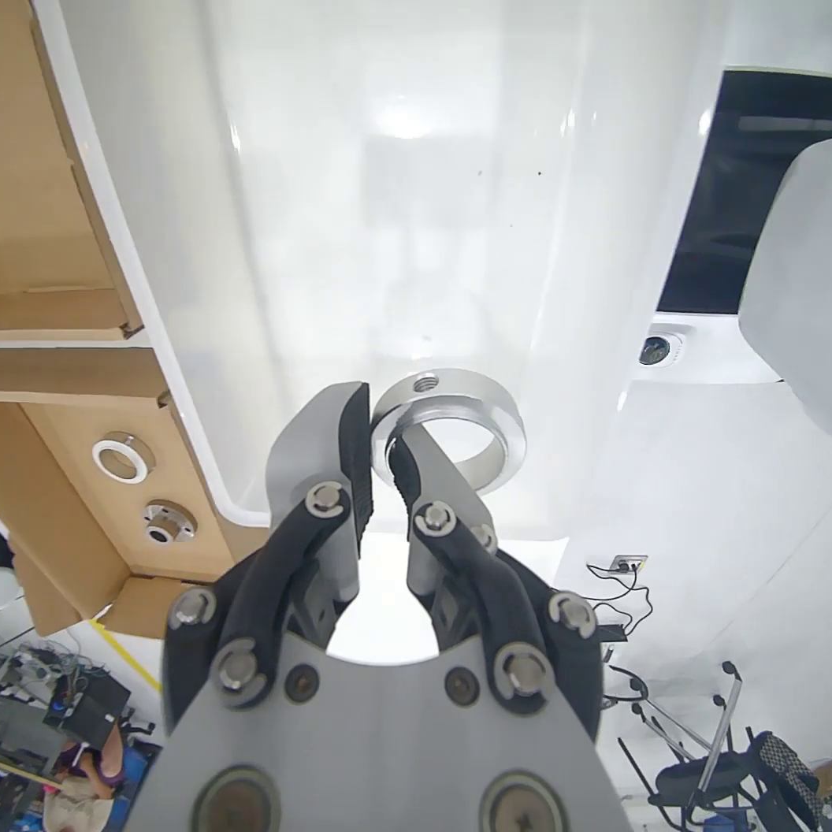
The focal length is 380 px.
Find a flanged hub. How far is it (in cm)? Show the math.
Position in the image: (167, 524)
Endpoints: (145, 525), (193, 517)
Apparent size = sqrt((193 - 145)**2 + (525 - 517)**2) = 49 px
Real size ~ 4.5 cm
Depth = focal length * real size / apparent size = 380 * 4.5 / 49 = 34.9 cm
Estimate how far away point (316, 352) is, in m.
0.26
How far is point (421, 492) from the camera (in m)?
0.10
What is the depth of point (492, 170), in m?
0.19
